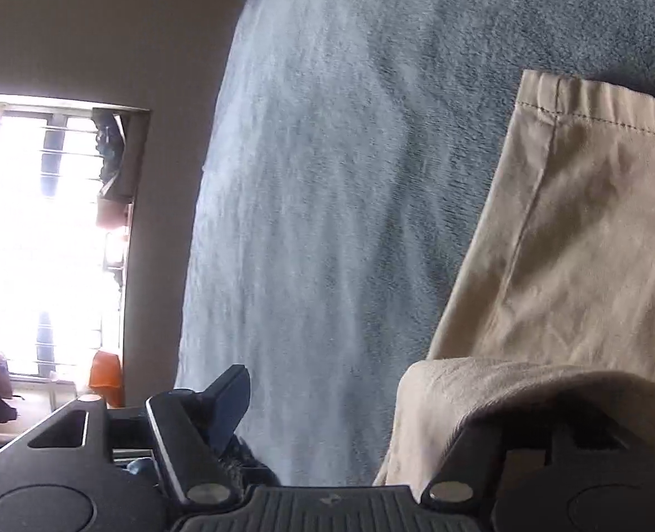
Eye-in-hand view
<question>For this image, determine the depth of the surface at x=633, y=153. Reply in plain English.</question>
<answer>Roughly 11.7 centimetres.</answer>
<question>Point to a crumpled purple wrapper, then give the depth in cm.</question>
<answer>I don't see any crumpled purple wrapper in this image.</answer>
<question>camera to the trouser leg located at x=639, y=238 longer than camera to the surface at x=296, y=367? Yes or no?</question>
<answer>no</answer>
